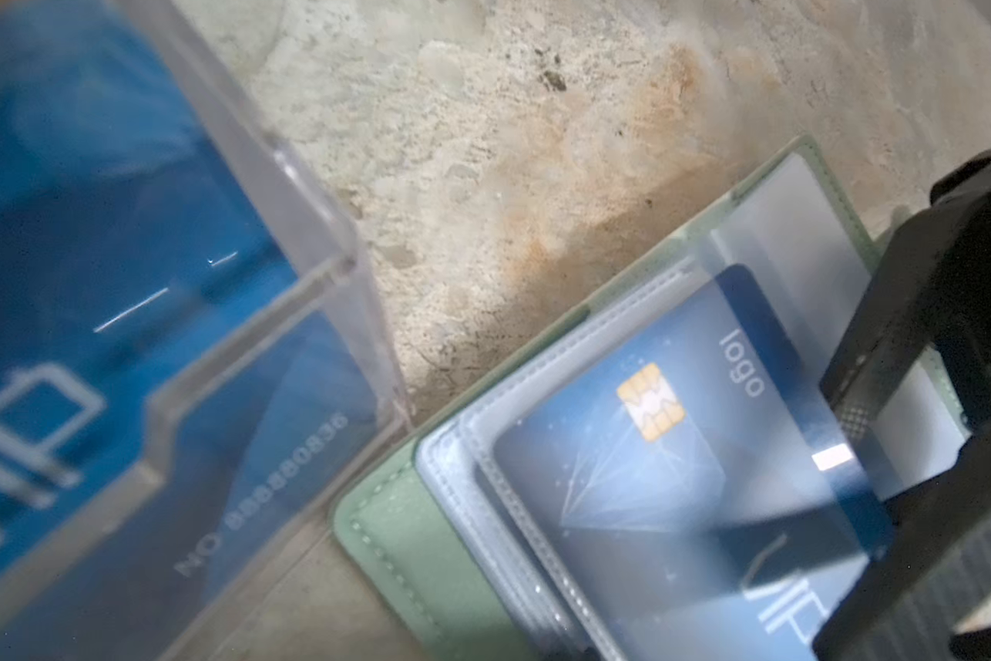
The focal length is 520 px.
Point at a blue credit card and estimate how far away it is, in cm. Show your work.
Pixel: (685, 476)
Edges: (608, 629), (857, 463)
Size in pixels = √((857 − 608)² + (629 − 463)²) = 299 px
True size ≈ 5.3 cm
Distance from the camera = focal length × true size ÷ size in pixels = 520 × 5.3 ÷ 299 = 9.2 cm
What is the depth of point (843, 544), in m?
0.095
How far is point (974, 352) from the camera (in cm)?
10.0
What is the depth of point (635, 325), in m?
0.094
